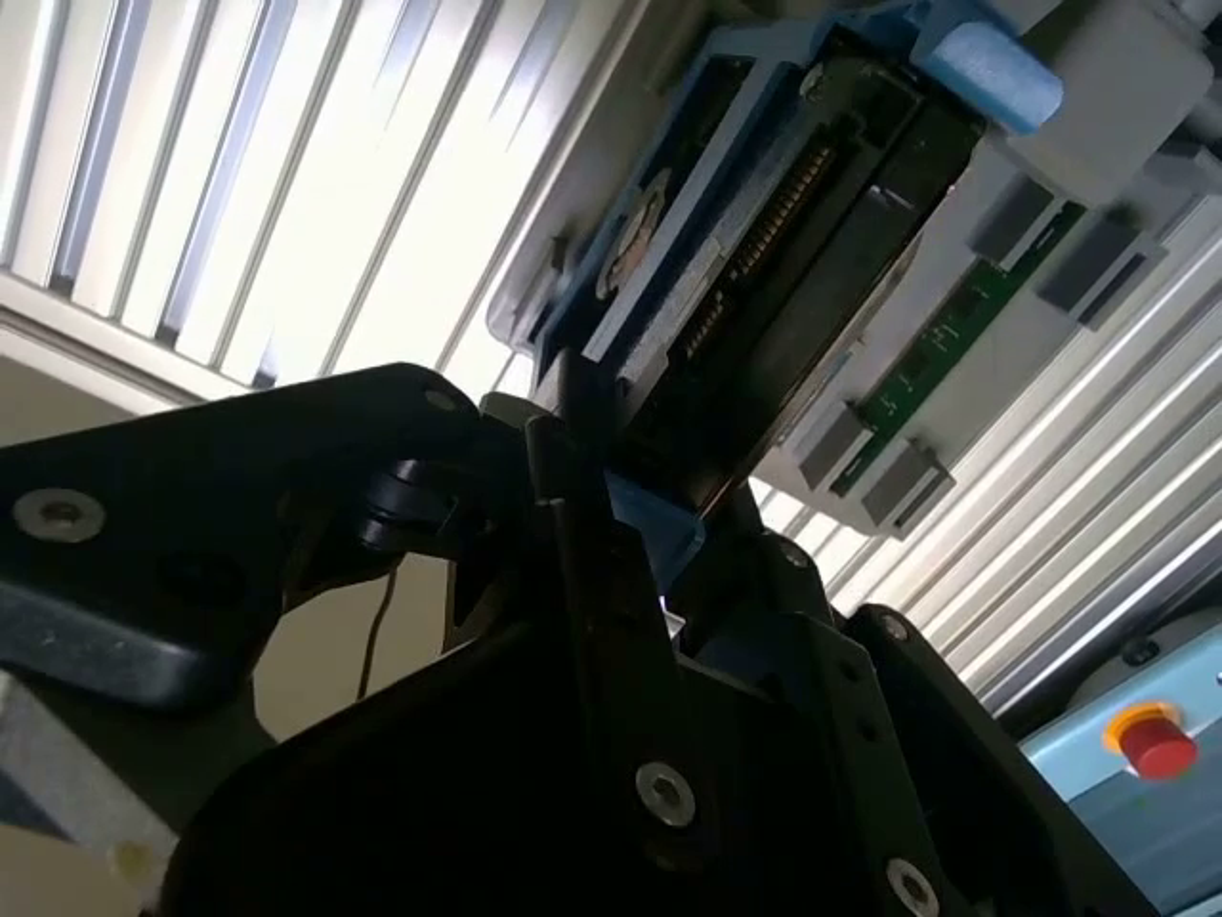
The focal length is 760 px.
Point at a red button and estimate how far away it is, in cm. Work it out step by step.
Position in the image: (1156, 746)
Endpoints: (1133, 765), (1180, 732)
Span in the image = sqrt((1180 - 1133)**2 + (765 - 732)**2) = 57 px
Actual span ~ 2.7 cm
Distance from the camera = focal length * actual span / span in the image = 760 * 2.7 / 57 = 36.0 cm
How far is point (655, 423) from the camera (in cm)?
13.4
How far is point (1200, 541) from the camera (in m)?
0.369
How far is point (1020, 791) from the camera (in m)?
0.090
